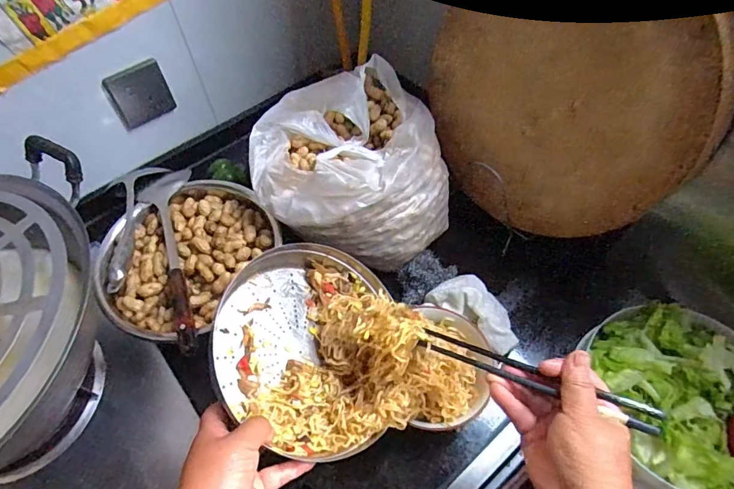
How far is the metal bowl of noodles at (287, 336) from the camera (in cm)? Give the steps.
Edge pixels: (302, 243), (302, 461)
True size ≈ 22.7 cm
Size in pixels = 461 - 243 = 218 px
Focal length ≈ 430 px
Depth = focal length × true size / size in pixels = 430 × 22.7 / 218 = 44.8 cm
